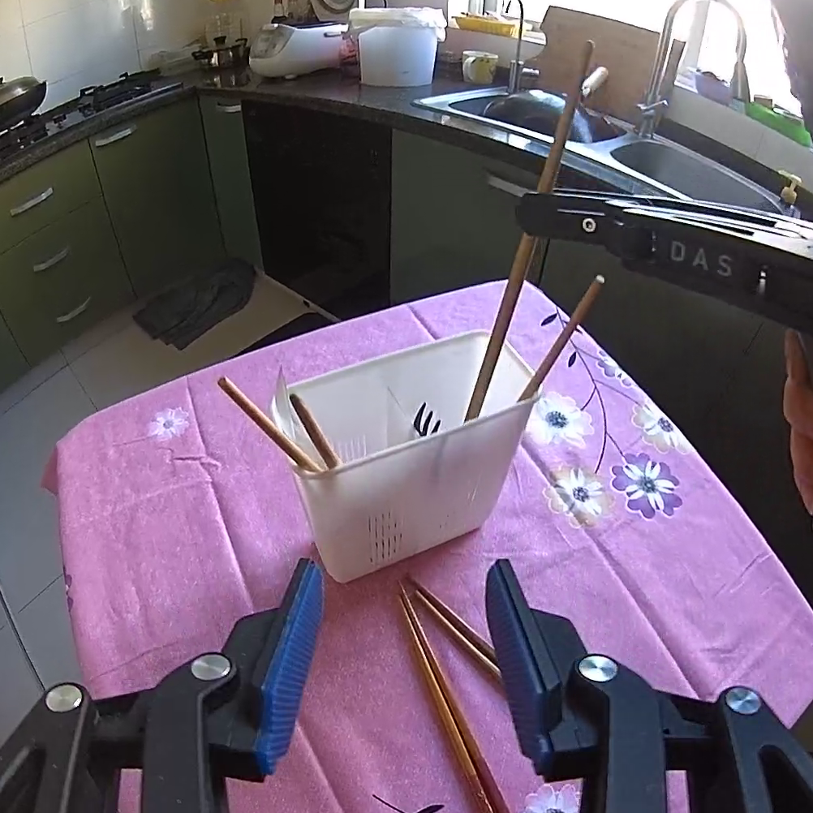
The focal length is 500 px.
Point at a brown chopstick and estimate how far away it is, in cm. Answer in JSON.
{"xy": [454, 624], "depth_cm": 34.7}
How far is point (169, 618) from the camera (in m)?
0.34
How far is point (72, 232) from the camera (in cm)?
122.7
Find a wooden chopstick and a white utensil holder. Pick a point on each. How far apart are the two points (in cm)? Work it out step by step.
Wooden chopstick: pixel (283, 441), depth ≈ 21.7 cm
White utensil holder: pixel (400, 492), depth ≈ 28.4 cm
Offset in the image plane ≈ 5.8 cm
Depth offset = 28.4 - 21.7 = 6.7 cm
Total distance = sqrt(offset in the image plane^2 + depth offset^2) = sqrt(5.8^2 + 6.7^2) = 8.9 cm
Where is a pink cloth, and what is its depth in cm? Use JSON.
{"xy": [184, 529], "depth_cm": 38.6}
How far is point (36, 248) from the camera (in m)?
1.15
